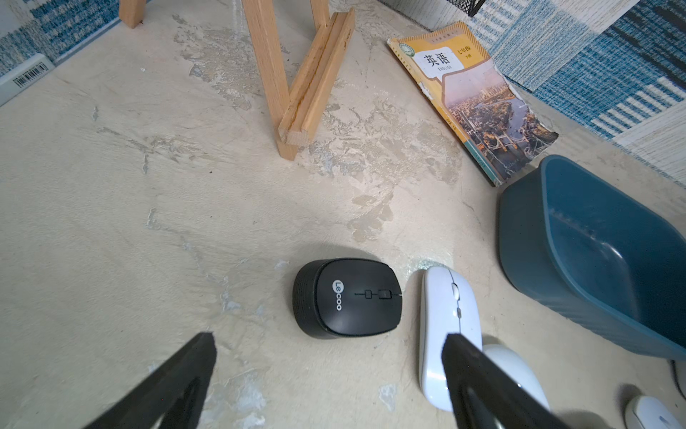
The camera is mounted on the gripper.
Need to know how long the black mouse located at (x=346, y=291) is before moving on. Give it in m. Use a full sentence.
Along its longest axis, the black mouse located at (x=346, y=291) measures 0.092 m.

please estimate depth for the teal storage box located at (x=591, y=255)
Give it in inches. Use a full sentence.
Measured from the camera, the teal storage box located at (x=591, y=255) is 12.9 in away.

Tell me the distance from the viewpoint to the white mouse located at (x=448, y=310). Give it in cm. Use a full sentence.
From the lens, the white mouse located at (x=448, y=310) is about 21.0 cm away.

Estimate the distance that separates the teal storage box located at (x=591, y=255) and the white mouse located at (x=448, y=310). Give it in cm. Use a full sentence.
The real-world distance between the teal storage box located at (x=591, y=255) and the white mouse located at (x=448, y=310) is approximately 28.0 cm.

